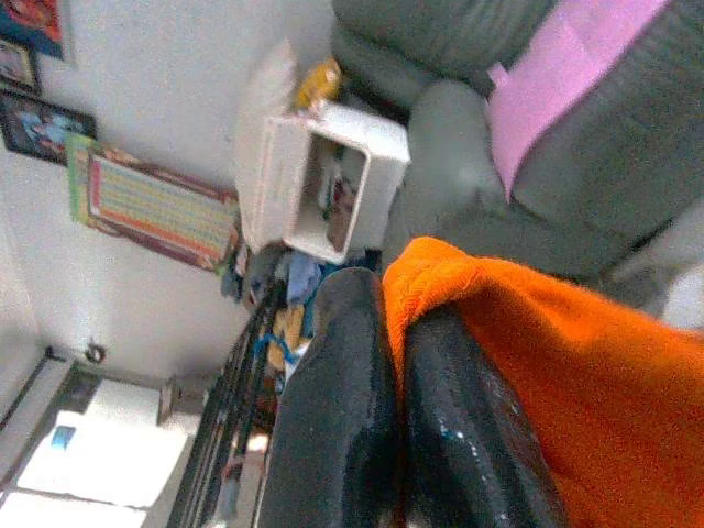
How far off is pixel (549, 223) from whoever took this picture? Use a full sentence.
The depth of pixel (549, 223) is 37.7 in.

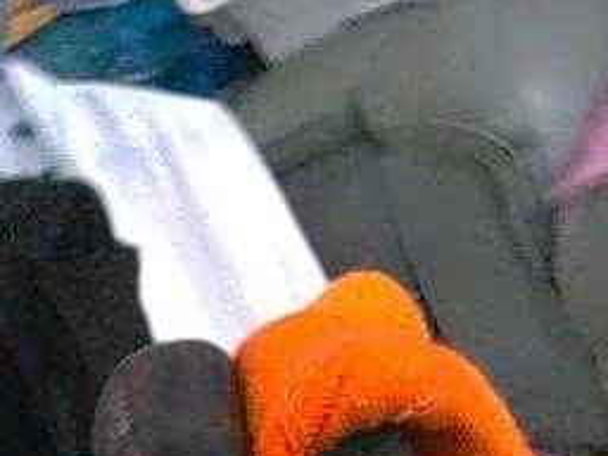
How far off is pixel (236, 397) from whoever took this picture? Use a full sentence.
The depth of pixel (236, 397) is 3.0 in.

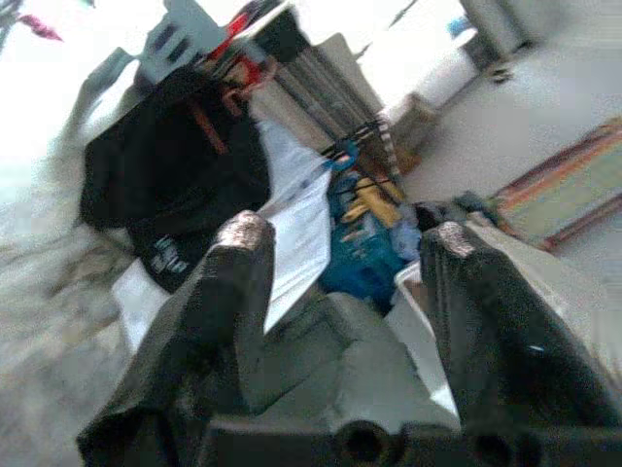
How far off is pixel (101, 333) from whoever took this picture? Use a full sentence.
The depth of pixel (101, 333) is 40.4 in.

